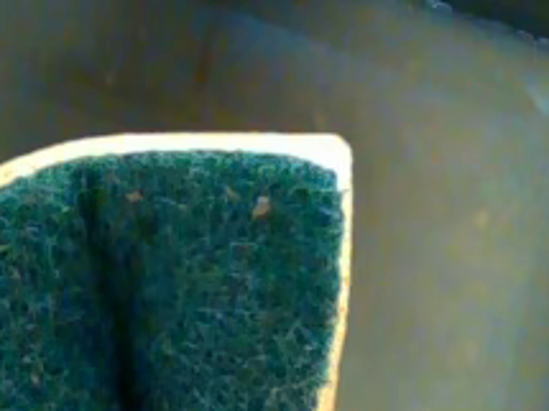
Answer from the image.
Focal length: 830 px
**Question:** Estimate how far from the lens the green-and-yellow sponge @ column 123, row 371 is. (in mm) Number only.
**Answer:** 79

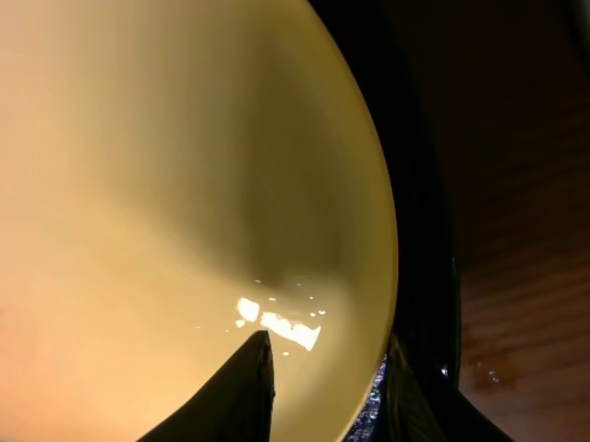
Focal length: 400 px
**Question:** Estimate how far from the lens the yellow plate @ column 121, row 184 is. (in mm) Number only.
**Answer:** 118

